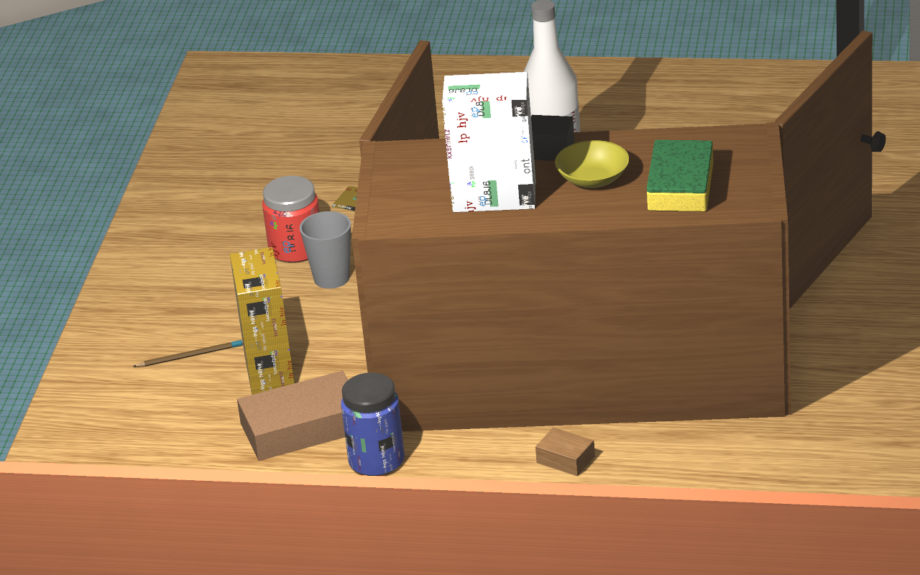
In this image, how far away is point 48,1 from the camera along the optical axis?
636.3cm

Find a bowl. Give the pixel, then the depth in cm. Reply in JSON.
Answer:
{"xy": [591, 163], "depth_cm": 357.8}

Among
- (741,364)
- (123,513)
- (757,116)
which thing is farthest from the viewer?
(757,116)

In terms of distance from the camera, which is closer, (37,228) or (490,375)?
(490,375)

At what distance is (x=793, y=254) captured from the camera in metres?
3.757

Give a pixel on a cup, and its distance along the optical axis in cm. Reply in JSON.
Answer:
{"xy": [328, 247], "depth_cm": 386.9}

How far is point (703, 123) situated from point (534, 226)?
0.752m

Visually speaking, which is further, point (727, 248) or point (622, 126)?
point (622, 126)

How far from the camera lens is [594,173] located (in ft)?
11.685

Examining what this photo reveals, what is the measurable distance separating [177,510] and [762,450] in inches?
28.34

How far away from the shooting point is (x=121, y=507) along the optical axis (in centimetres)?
334.9

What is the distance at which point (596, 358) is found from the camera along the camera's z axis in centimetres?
357.7

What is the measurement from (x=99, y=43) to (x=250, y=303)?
271.8cm

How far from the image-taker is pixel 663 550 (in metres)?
3.261

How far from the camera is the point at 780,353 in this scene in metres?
3.564

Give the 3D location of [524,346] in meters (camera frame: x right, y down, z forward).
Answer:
(0.077, 0.071, 3.571)

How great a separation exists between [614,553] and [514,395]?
15.38 inches

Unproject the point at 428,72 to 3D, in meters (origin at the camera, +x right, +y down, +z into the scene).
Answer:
(-0.042, -0.280, 3.865)

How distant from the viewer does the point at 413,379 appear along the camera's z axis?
360.6 centimetres
